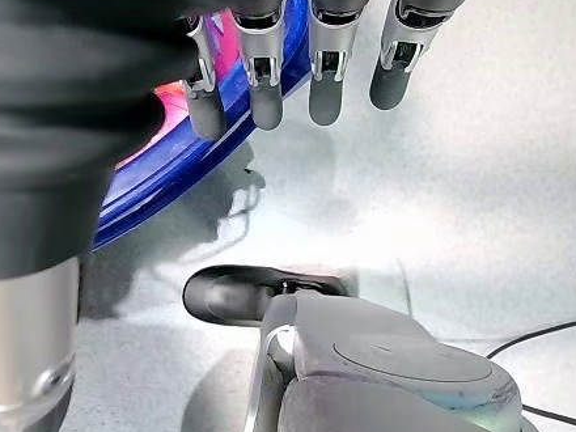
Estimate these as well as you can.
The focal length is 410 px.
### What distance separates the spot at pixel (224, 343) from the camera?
~506 mm.

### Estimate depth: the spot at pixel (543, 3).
~541 mm.

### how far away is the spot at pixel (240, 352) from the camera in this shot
~506 mm.

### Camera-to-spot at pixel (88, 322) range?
~492 mm.

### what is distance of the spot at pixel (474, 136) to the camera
~533 mm.

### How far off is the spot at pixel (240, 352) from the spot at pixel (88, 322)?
~181 mm.

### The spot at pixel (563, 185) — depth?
~538 mm.

